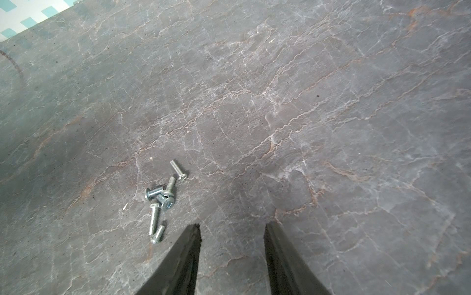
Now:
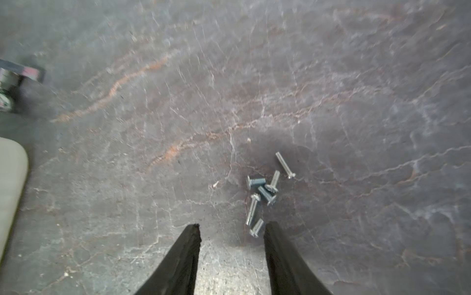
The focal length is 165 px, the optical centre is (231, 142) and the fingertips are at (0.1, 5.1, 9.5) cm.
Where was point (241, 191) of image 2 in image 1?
[147, 205]
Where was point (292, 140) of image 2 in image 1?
[183, 148]
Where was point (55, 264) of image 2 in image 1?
out of view
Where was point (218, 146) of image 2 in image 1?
[126, 172]
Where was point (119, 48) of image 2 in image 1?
[45, 114]
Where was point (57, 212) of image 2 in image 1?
out of view
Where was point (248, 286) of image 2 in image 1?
out of view
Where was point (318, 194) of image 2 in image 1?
[207, 186]
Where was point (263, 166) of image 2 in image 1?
[163, 177]
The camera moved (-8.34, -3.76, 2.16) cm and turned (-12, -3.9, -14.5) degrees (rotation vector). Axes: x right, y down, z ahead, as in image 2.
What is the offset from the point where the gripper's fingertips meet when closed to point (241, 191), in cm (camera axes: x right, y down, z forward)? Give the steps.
In image 1: (147, 205)
Lens distortion: small
With the camera's turn undone = (147, 205) rotated by (12, 3.9, 14.5) degrees = (156, 147)
Parallax in x = 156 - 241 = -85 px
Pixels from centre = 156 - 231 = -75 px
Depth = (focal length · move right - pixels from centre · move ahead) / parallax = (165 · (-8.34) - (-75) · 2.16) / (-85) = (-1376.1 - (-162)) / (-85) = -1214.1 / (-85) = 14.3 cm
Right of the camera ≈ 0.9 cm
Down from the camera ≈ 4.0 cm
From the fingertips = (right, down, depth) - fingertips = (0.9, 4.0, 14.3) - (0.1, 5.1, 9.5) = (0.8, -1.1, 4.8) cm
Between the fingers? no
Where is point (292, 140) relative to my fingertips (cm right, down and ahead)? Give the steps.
In image 1: (183, 148)
Lens distortion: small
With the camera's turn undone = (183, 148) rotated by (12, 3.9, 14.5) degrees = (198, 103)
Parallax in x = 198 - 292 = -94 px
Pixels from centre = 198 - 231 = -33 px
Depth = (focal length · move right - pixels from centre · move ahead) / parallax = (165 · (-8.34) - (-33) · 2.16) / (-94) = (-1376.1 - (-71.28)) / (-94) = -1304.82 / (-94) = 13.9 cm
Right of the camera = (x - centre x) · depth / focal length = (292 - 231) · 13.9 / 165 = 5.1 cm
Down from the camera = (y - centre y) · depth / focal length = (140 - 142) · 13.9 / 165 = -0.2 cm
From the fingertips = (right, down, depth) - fingertips = (5.1, -0.2, 13.9) - (0.1, 5.1, 9.5) = (5.0, -5.3, 4.4) cm
Between the fingers? no
